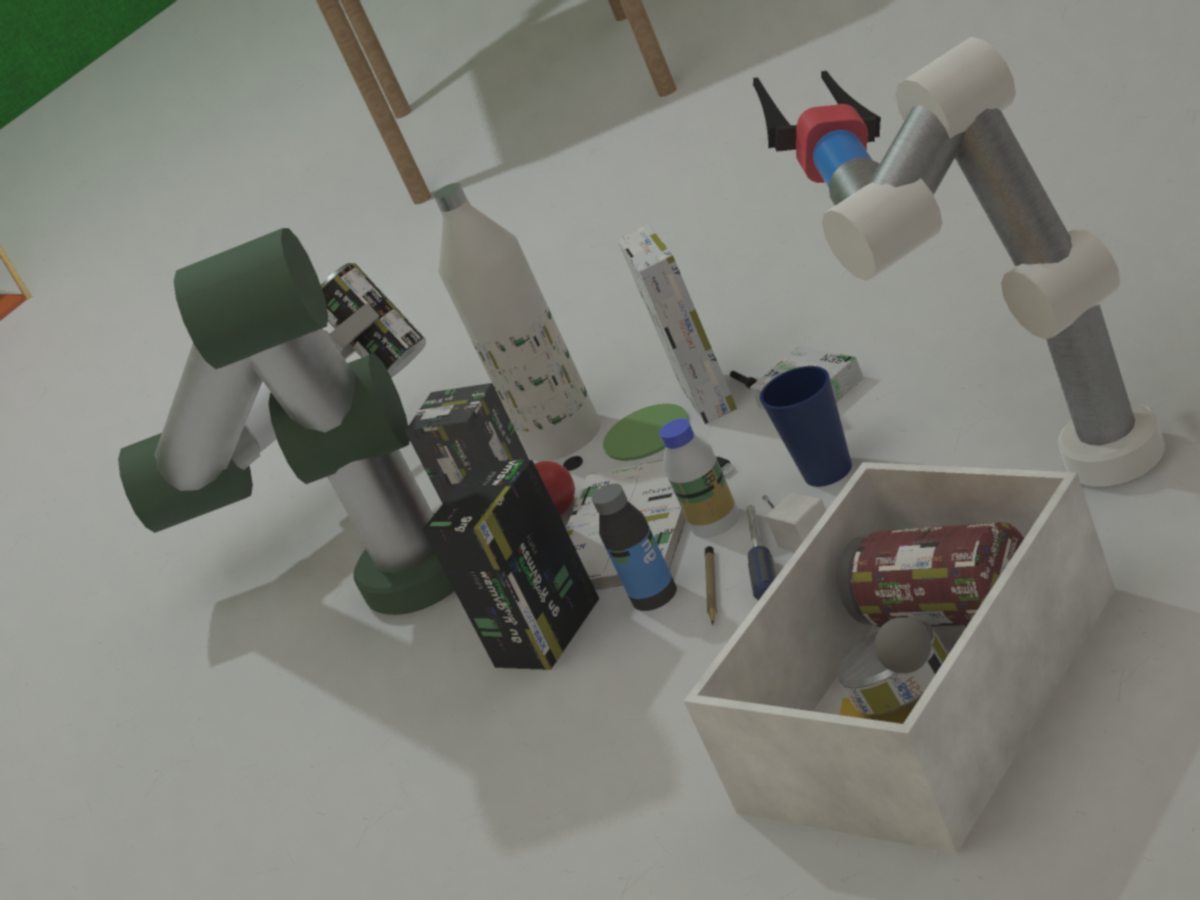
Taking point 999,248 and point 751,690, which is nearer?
point 751,690

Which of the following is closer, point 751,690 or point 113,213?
point 751,690

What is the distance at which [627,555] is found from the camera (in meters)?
1.92

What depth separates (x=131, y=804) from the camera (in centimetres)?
201.6

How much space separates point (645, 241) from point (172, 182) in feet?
5.14

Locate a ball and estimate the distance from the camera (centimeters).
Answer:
[902,645], 159.3 centimeters

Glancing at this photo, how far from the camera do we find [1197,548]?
172.7 centimetres

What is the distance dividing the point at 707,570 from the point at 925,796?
47.2 cm

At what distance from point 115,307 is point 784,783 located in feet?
5.92

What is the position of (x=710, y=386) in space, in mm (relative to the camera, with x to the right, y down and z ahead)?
(113, -65, 2175)

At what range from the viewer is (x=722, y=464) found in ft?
6.88

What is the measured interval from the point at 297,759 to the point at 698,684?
0.51 meters

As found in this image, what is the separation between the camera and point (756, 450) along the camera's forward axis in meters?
2.11

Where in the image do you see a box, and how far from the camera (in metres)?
[677, 323], 2.136 metres

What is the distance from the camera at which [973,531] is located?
5.448ft

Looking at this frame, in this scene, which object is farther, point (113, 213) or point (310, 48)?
point (310, 48)

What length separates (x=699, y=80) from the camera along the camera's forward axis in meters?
2.99

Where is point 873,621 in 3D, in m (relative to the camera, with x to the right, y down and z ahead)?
(0.224, 0.140, 1.731)

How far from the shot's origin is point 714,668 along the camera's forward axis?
5.370 feet
